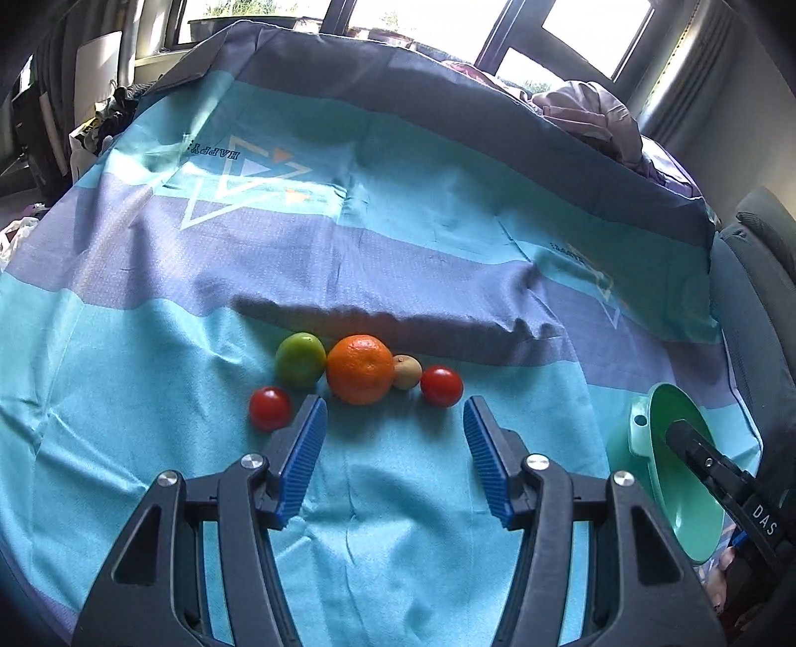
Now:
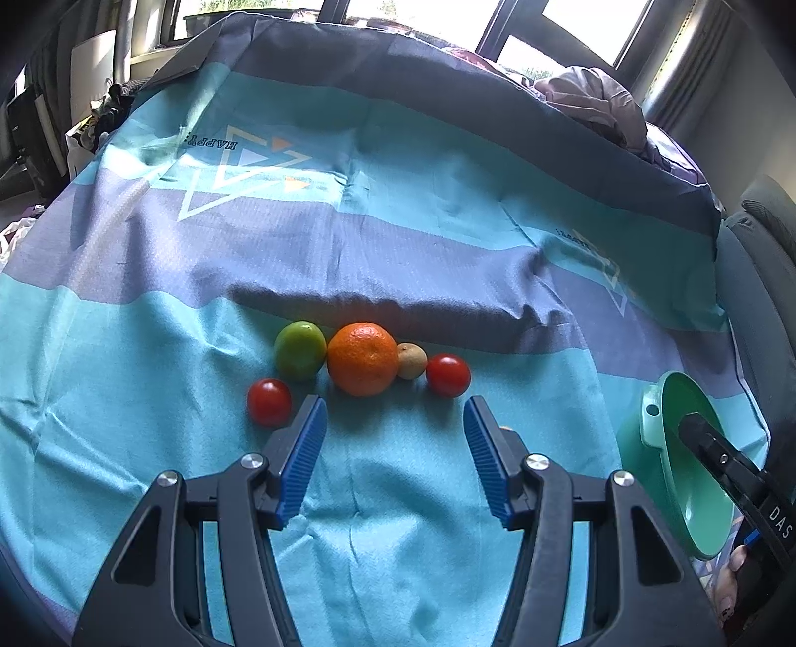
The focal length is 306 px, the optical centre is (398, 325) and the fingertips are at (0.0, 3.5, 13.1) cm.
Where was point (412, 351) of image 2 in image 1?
[408, 362]
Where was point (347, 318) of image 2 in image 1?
[345, 330]
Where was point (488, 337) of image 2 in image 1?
[481, 349]
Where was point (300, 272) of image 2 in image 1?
[301, 284]
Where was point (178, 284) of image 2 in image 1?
[182, 292]
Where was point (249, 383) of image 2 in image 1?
[252, 391]
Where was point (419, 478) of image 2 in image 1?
[413, 483]
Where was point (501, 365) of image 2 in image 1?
[493, 377]
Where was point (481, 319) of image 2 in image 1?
[474, 332]
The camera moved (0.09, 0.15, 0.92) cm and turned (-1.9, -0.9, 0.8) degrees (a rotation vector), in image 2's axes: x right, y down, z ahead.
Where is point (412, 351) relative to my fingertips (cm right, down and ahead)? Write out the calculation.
In image 1: (408, 362)
Lens distortion: small
Corrected for the turn = (408, 362) rotated by (1.9, 0.9, -0.8) degrees = (413, 352)
Disparity in x = 413 - 412 = 1 px, too small to triangulate
Depth by eye: about 20.3 cm
Right of the camera = (x - centre x) * depth / focal length = (412 - 398) * 20.3 / 306 = 0.9 cm
Down from the camera = (y - centre y) * depth / focal length = (351 - 325) * 20.3 / 306 = 1.7 cm
From the fingertips = (right, down, depth) - fingertips = (0.9, 1.7, 20.3) - (0.0, 3.5, 13.1) = (0.9, -1.8, 7.2) cm
Would the fingertips close on that exact spot? no
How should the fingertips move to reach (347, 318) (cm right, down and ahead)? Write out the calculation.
In image 1: (345, 330)
Lens distortion: small
Corrected for the turn = (345, 330) rotated by (1.9, 0.9, -0.8) degrees = (350, 321)
Disparity in x = 350 - 347 = 3 px, too small to triangulate
Depth by eye: about 20.3 cm
Right of the camera = (x - centre x) * depth / focal length = (347 - 398) * 20.3 / 306 = -3.4 cm
Down from the camera = (y - centre y) * depth / focal length = (318 - 325) * 20.3 / 306 = -0.5 cm
From the fingertips = (right, down, depth) - fingertips = (-3.4, -0.5, 20.3) - (0.0, 3.5, 13.1) = (-3.4, -4.0, 7.2) cm
Would the fingertips close on that exact spot? no
